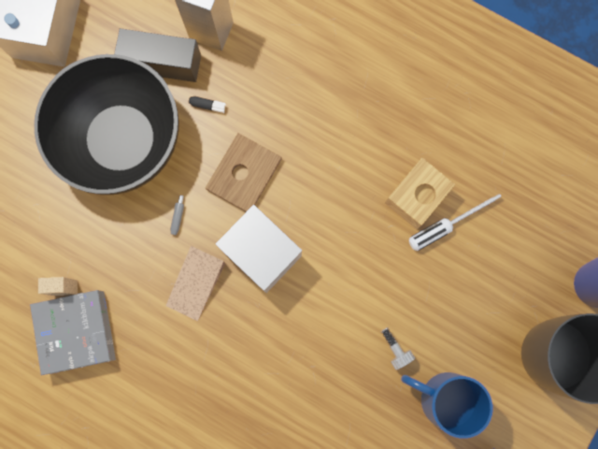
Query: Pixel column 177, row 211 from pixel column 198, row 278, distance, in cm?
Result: Around 9.0 centimeters.
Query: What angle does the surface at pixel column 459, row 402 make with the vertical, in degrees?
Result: Around 90 deg.
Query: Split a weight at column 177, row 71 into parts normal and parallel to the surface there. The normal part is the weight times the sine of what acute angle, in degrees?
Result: Around 0 deg.
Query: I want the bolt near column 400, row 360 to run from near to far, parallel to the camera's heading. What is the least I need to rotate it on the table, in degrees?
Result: Around 30 deg.
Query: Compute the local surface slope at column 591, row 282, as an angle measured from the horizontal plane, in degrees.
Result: Around 84 deg.
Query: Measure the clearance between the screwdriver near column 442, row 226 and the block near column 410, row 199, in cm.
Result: Around 0.4 centimeters.
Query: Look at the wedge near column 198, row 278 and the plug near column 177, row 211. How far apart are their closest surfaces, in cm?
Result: Around 2.8 centimeters.
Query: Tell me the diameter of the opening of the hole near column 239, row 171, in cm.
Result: Around 2.1 centimeters.
